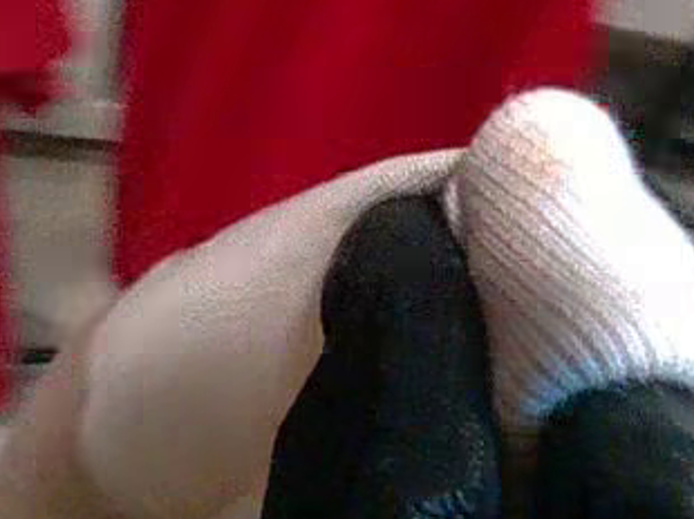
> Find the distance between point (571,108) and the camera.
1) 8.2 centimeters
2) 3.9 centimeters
1
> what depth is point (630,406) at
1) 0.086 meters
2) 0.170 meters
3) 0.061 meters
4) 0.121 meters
3
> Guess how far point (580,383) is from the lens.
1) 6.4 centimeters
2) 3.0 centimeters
1
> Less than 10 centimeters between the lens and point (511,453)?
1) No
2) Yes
2
